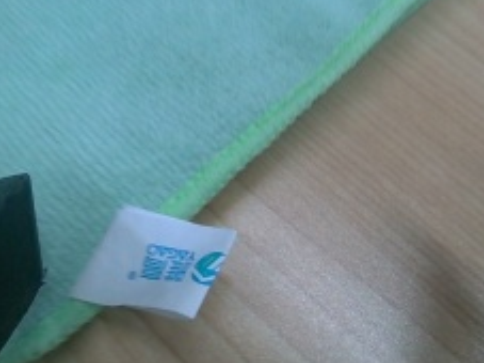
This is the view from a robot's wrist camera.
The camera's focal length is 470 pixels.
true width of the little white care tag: 0.026 m.
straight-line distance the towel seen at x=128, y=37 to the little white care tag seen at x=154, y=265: 0.069 m.
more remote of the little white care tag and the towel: The towel.
